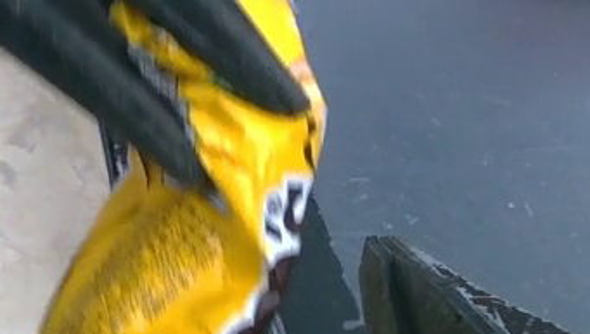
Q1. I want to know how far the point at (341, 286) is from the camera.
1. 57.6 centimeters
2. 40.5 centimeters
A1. 2

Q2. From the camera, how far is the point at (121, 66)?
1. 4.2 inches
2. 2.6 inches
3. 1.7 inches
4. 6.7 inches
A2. 1

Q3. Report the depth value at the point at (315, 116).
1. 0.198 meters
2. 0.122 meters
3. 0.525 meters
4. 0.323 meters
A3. 2

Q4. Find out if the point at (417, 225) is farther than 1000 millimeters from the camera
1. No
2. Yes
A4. 1

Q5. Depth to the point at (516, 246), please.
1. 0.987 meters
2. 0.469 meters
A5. 2

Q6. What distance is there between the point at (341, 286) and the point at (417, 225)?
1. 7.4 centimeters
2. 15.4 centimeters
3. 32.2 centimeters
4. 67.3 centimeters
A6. 1

